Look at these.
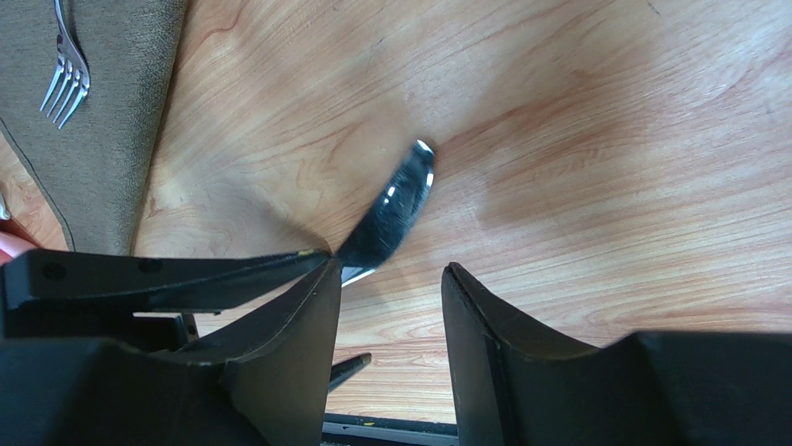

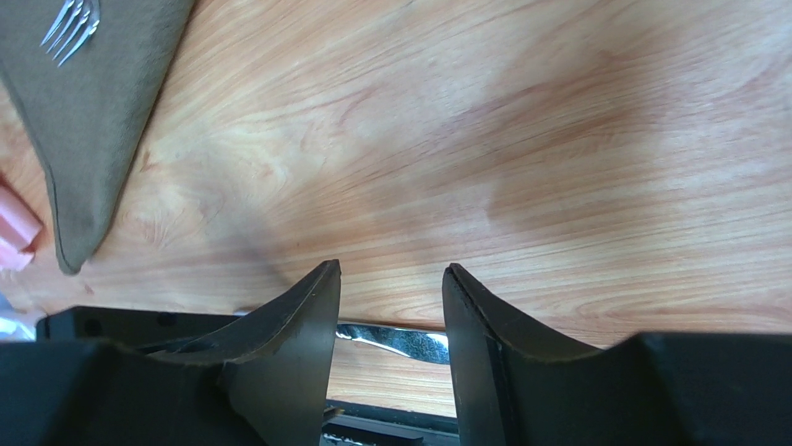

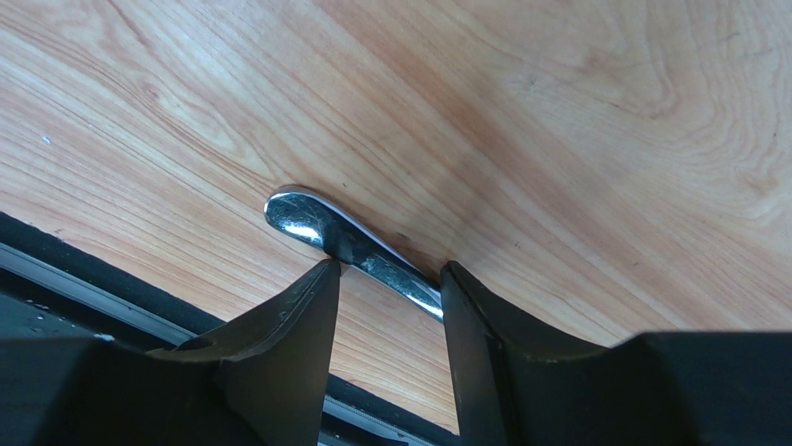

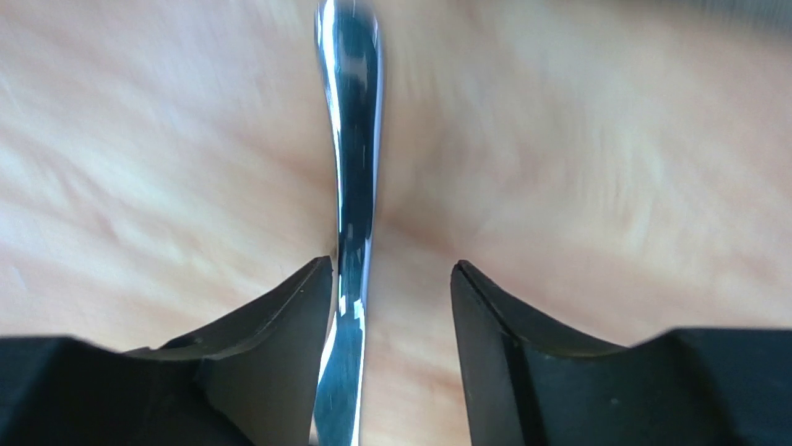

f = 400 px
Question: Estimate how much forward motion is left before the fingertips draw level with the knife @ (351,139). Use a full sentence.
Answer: Depth-wise, along the approach, the knife @ (351,139) lies in front of the fingers by 2.5cm.

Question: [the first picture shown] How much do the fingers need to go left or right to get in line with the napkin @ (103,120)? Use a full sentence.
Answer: Measured sideways from the fingers, the position of the napkin @ (103,120) is 17.0cm to the left.

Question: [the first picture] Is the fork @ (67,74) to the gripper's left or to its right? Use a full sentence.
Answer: To center on the fork @ (67,74), the arm must translate left.

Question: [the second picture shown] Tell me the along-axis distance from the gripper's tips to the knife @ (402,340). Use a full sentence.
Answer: Ignoring sideways offset, the knife @ (402,340) is ahead of the fingertips along the gripper's pointing direction by 1.0cm.

